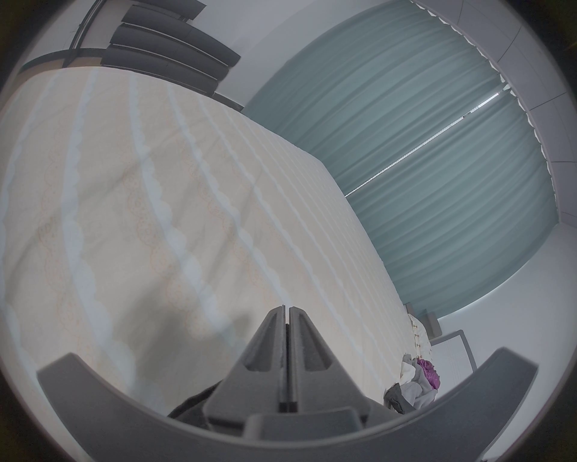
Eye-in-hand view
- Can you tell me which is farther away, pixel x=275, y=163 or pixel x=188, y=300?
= pixel x=275, y=163
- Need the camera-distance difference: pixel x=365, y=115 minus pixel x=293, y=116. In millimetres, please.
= -317
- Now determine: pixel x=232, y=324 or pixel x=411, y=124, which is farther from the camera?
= pixel x=411, y=124
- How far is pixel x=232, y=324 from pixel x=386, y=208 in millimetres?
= 1492
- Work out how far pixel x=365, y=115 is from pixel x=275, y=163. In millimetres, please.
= 1397
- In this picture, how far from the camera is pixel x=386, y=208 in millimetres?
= 1249
